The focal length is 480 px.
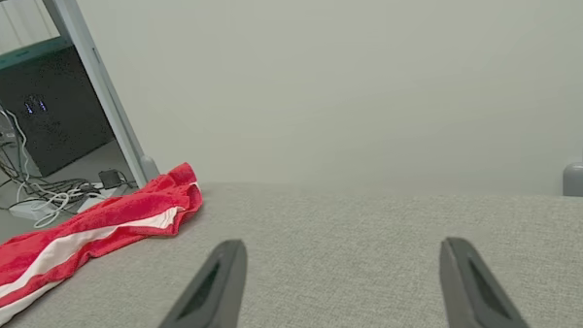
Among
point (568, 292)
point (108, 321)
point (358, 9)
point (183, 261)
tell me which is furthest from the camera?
point (358, 9)

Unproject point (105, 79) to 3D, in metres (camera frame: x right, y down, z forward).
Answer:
(-0.429, -0.194, 1.173)

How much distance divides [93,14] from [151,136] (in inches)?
11.16

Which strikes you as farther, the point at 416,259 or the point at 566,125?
the point at 566,125

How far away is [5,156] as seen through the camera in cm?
195.5

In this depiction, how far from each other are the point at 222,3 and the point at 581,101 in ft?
1.975

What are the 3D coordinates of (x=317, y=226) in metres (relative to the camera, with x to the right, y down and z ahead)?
(0.022, 0.055, 0.414)

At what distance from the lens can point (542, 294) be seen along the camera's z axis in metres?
0.261

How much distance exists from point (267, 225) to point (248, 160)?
1.972 feet

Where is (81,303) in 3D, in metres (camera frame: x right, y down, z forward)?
(-0.172, 0.115, 0.398)

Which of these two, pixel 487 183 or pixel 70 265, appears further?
pixel 487 183

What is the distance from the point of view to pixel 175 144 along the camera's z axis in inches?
45.07

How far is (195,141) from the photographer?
1.101 m

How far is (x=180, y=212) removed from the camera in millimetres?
484

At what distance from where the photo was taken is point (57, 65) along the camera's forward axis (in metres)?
2.225

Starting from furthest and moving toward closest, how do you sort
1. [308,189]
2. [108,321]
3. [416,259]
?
1. [308,189]
2. [108,321]
3. [416,259]

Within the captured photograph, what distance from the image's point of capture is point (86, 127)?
7.929 feet

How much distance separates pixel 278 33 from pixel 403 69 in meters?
0.232

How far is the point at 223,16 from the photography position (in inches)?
35.16

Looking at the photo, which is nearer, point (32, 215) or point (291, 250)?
point (291, 250)

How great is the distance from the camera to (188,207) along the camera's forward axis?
1.693 feet

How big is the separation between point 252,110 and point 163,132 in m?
0.287

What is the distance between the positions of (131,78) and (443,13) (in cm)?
72.2
